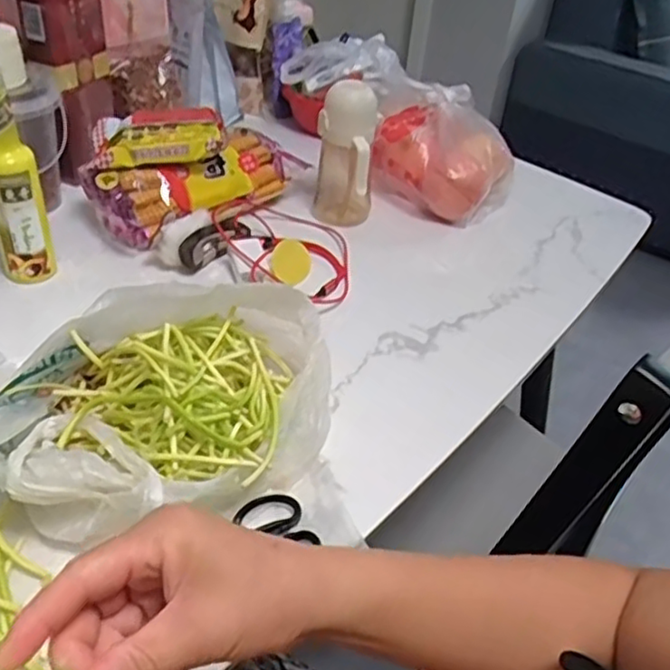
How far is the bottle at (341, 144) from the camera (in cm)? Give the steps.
Edge pixels: (349, 79), (341, 226)
Actual size ≈ 18.4 cm
Size in pixels = √((349 − 341)² + (226 − 79)²) = 147 px
Focal length ≈ 670 px
Distance from the camera = focal length × actual size ÷ size in pixels = 670 × 18.4 ÷ 147 = 83.9 cm
